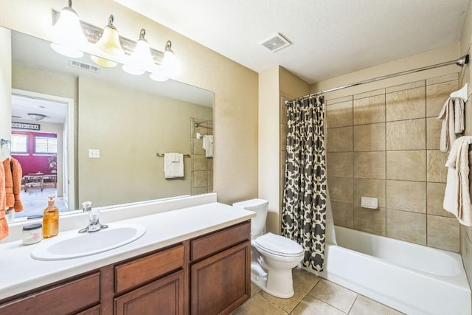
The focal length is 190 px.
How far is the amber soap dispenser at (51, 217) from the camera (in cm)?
108.3
